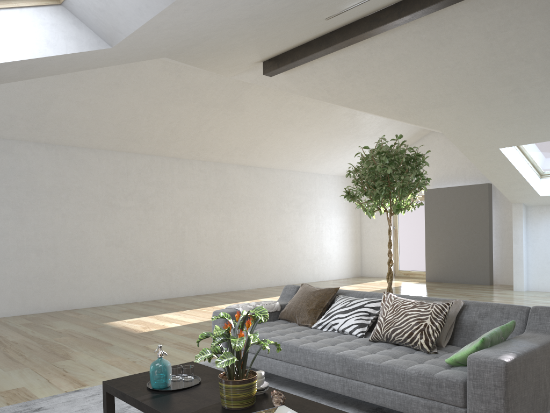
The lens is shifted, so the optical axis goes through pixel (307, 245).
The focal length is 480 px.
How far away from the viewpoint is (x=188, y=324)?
6.48 meters

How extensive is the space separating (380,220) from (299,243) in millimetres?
2529

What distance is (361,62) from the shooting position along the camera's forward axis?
20.8ft

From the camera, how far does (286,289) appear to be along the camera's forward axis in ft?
15.0

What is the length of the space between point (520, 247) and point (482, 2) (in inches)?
219

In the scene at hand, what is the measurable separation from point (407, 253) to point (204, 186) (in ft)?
18.6

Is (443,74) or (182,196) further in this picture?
(182,196)

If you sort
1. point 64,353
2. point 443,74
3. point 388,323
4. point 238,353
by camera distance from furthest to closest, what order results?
point 443,74, point 64,353, point 388,323, point 238,353

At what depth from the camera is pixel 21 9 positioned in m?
2.92

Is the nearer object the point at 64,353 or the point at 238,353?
the point at 238,353

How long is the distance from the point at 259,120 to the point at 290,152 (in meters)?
1.76

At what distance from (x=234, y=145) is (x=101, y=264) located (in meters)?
3.43

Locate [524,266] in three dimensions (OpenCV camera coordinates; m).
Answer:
(4.22, 0.41, 9.30)

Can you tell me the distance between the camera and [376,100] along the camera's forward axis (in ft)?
23.4

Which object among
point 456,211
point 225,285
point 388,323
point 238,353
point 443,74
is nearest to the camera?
point 238,353

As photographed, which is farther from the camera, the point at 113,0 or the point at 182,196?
the point at 182,196

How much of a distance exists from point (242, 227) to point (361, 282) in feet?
10.9

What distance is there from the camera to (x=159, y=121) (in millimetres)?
8137

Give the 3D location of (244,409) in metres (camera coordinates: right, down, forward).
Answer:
(-0.31, 0.78, 2.29)

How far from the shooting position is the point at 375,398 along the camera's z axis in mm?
2824

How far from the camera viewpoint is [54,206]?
7911mm

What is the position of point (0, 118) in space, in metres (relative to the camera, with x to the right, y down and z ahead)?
(-4.48, -1.86, 6.93)

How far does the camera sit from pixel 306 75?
22.8ft
